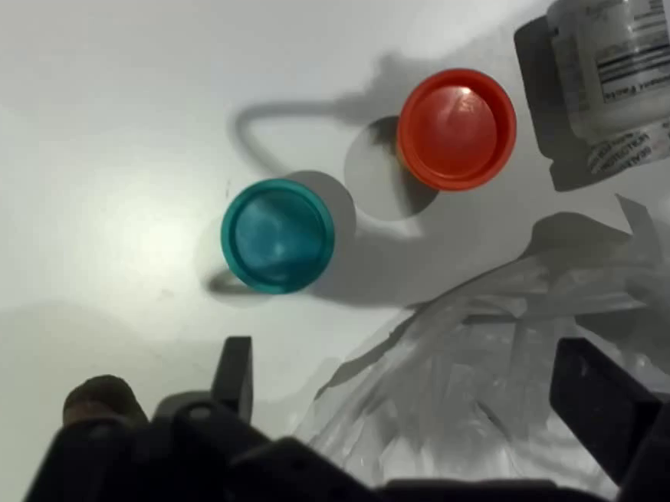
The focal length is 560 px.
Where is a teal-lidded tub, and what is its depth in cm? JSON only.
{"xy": [278, 236], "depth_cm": 25.2}
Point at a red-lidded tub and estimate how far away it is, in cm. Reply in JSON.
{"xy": [456, 129], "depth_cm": 24.8}
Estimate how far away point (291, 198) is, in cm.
24.8
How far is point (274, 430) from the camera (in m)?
0.33
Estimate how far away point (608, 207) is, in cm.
30.5
